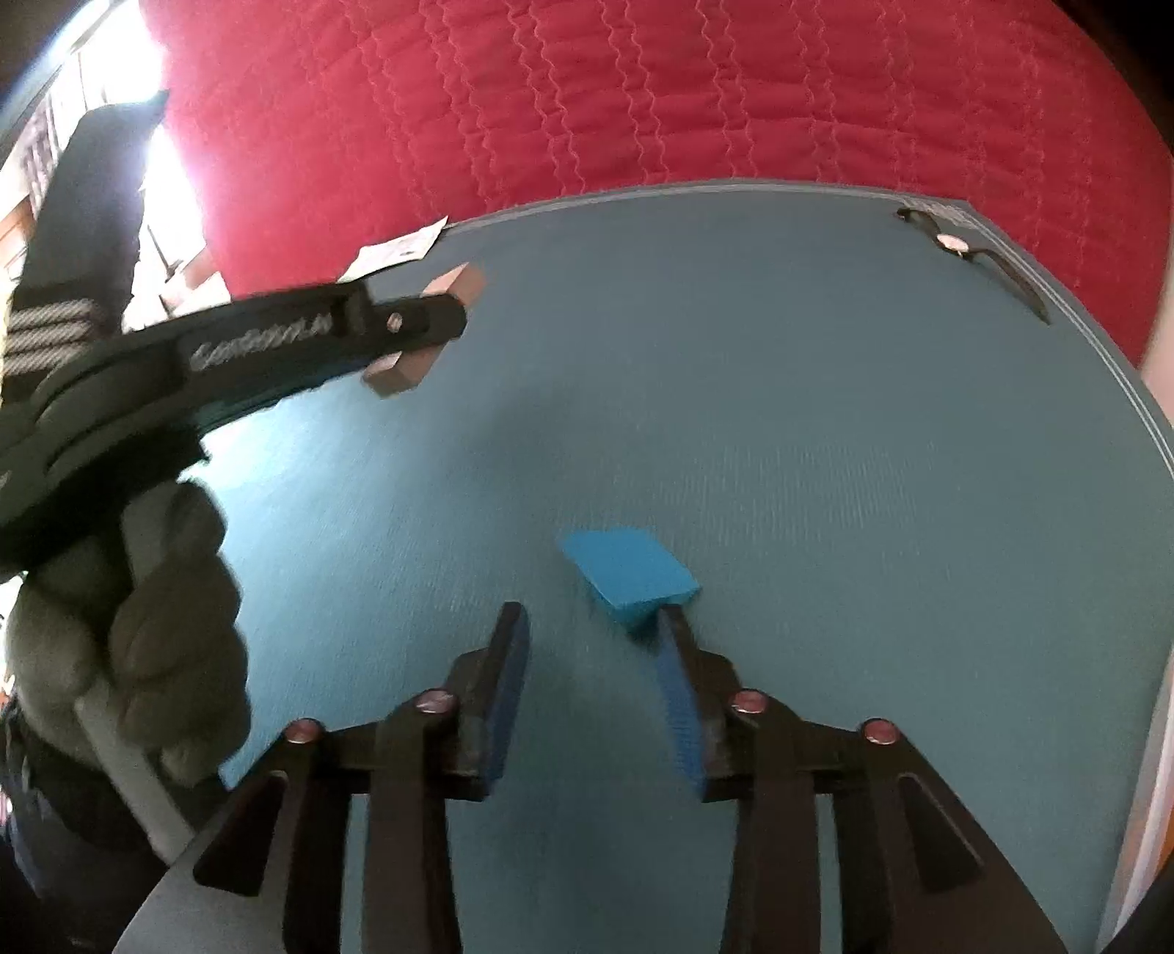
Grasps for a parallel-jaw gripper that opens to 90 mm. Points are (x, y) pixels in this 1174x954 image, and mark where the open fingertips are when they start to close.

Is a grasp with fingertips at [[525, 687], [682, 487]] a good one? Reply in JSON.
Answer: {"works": false, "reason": "slips"}

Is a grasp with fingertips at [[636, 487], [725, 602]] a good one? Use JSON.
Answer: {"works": false, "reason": "slips"}

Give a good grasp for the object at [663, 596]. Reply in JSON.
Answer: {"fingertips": [[544, 536], [707, 619]]}

